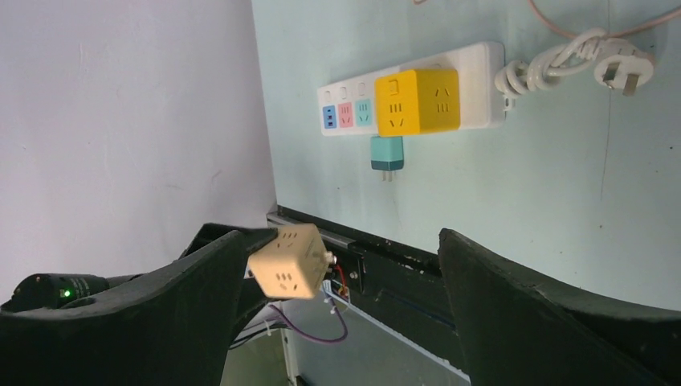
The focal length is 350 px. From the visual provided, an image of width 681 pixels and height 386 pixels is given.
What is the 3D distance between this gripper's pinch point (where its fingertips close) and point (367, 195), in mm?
398

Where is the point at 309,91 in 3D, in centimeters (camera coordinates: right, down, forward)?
(-6.1, -18.7, 62.9)

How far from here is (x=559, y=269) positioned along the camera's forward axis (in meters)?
0.32

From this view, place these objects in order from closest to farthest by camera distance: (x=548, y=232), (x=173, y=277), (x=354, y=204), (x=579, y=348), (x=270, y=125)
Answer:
(x=579, y=348) → (x=173, y=277) → (x=548, y=232) → (x=354, y=204) → (x=270, y=125)

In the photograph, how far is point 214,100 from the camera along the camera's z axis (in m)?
0.81

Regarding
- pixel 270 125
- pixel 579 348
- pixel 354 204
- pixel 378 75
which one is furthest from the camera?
pixel 270 125

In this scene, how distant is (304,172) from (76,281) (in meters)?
0.45

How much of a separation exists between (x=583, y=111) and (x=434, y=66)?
144 mm

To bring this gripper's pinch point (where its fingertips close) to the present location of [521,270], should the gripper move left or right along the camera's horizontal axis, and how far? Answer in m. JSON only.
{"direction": "right", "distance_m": 0.051}

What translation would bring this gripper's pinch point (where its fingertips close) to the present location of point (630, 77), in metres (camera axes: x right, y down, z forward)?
(0.199, -0.098, 0.086)

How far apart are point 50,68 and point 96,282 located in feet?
1.79

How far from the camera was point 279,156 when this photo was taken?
788 millimetres

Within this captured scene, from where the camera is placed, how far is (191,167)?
79.4 cm

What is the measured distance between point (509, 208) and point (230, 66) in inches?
28.05

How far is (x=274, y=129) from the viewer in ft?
2.56

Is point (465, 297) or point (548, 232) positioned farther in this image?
point (548, 232)

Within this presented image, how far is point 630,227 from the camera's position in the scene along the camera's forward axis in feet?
0.89

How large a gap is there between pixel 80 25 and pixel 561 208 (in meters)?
0.85

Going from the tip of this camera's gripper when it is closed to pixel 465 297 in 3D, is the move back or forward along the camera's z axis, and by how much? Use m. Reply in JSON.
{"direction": "back", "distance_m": 0.035}

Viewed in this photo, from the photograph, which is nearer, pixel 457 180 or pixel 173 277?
pixel 173 277

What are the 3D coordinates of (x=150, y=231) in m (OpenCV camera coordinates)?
(-0.428, 0.082, 0.763)

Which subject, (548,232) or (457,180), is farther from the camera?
(457,180)

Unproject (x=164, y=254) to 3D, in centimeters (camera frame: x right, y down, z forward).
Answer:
(-40.9, 13.7, 78.4)

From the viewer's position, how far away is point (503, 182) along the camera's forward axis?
1.153ft

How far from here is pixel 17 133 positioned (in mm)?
622

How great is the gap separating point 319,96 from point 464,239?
466 millimetres

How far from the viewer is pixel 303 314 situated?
843 millimetres
